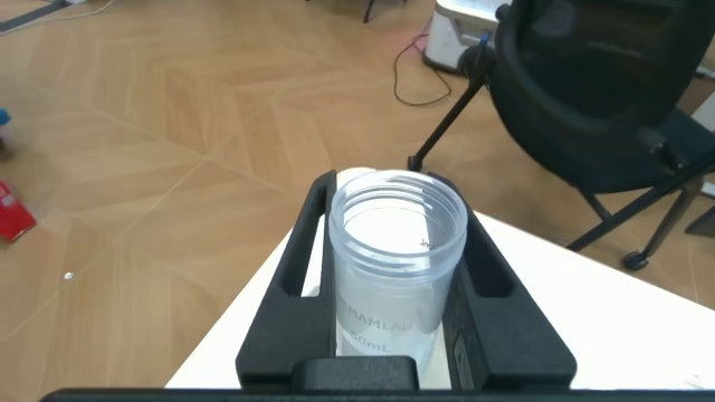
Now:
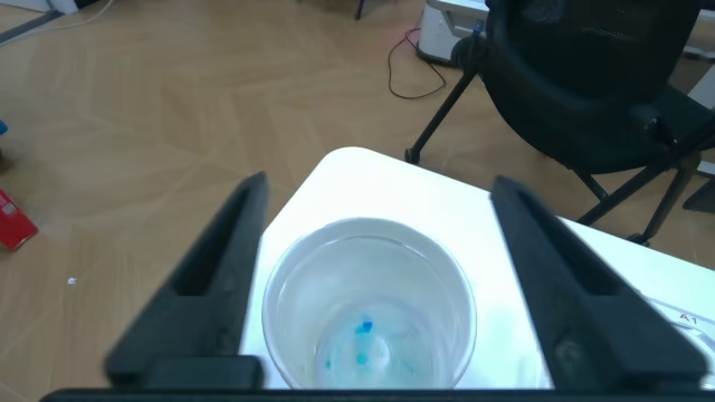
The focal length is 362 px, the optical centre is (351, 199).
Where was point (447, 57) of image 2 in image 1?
[453, 65]
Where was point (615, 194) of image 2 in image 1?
[618, 215]
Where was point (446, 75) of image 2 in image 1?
[452, 83]
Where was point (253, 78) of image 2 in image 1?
[258, 77]
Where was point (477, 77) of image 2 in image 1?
[483, 87]
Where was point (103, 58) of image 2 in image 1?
[108, 51]
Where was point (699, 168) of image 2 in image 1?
[703, 189]
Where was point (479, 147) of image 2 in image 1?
[482, 157]
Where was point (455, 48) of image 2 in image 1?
[461, 57]
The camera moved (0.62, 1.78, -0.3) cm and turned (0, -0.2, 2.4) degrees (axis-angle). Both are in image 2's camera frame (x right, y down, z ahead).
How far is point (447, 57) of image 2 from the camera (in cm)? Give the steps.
In image 1: (453, 65)
Lens distortion: small
Without the rotation = (453, 65) rotated by (0, 0.2, -2.4) degrees = (449, 61)
Parallax in y = 61 - 57 = 4 px, too small to triangulate
Depth ≈ 169.7 cm
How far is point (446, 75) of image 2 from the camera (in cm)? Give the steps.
In image 1: (452, 83)
Lens distortion: small
Without the rotation = (452, 83) rotated by (0, 0.2, -2.4) degrees = (448, 79)
Parallax in y = 79 - 75 = 4 px, too small to triangulate
Depth ≈ 166.7 cm
